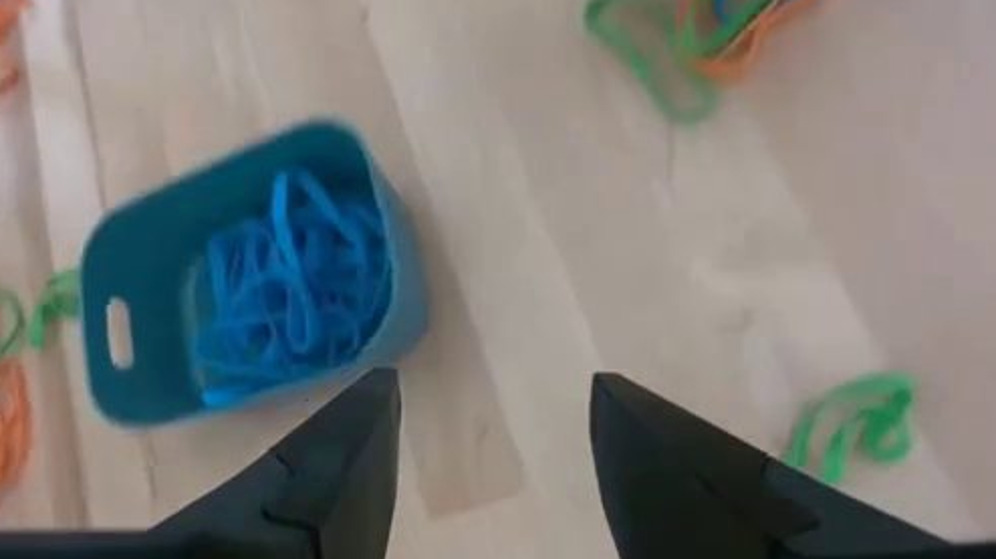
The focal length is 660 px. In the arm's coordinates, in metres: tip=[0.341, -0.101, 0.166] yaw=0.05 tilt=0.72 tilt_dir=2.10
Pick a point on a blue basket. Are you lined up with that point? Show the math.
Blue basket: at (144, 251)
Going straight down, the gripper lands at: (623, 432)
Error right in the picture ≈ -0.217 m
Error up in the picture ≈ 0.089 m
Picture right, in the arm's axes = (cos(yaw), sin(yaw)) = (cos(0.05), sin(0.05)) = (0.999, 0.050)
Picture up, in the arm's axes = (-sin(yaw), cos(yaw)) = (-0.050, 0.999)
Move = error right × picture right + error up × picture up = -0.217 × (0.999, 0.050) + 0.089 × (-0.050, 0.999) = (-0.221, 0.078) m
New position = tip + move = (0.341, -0.101) + (-0.221, 0.078) = (0.120, -0.023) m
Distance to move = √((-0.221)² + 0.078²) = 0.234 m
Lined up (within 0.02 m)? 0.234 ≥ 0.02, so no
